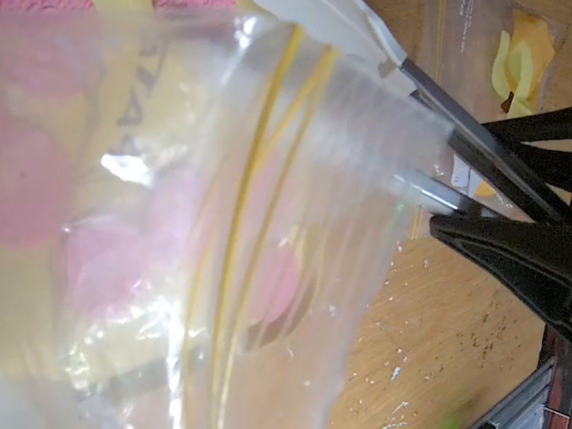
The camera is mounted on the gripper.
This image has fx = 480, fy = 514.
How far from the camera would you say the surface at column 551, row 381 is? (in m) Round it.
About 0.74 m.

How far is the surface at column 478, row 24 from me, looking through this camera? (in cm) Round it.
Close to 42 cm.

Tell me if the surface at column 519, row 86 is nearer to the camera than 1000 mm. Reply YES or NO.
YES.

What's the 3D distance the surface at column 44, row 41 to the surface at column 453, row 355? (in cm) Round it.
Looks like 46 cm.

